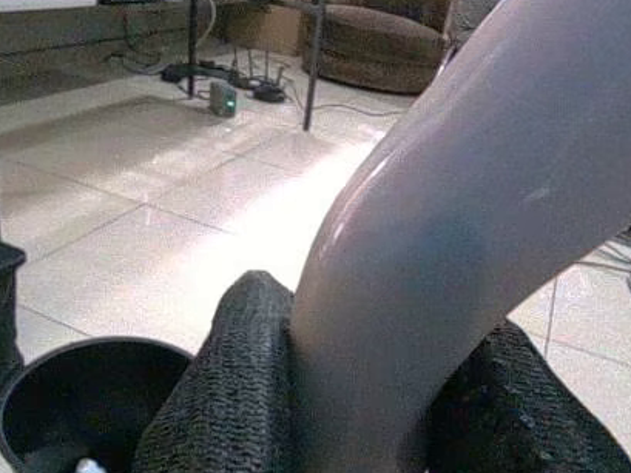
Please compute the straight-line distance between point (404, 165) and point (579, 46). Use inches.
0.8 in
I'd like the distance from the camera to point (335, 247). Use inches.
2.7 in
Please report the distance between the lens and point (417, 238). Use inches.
2.4 in
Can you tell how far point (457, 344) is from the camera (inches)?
2.6 in
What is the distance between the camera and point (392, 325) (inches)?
2.6 in
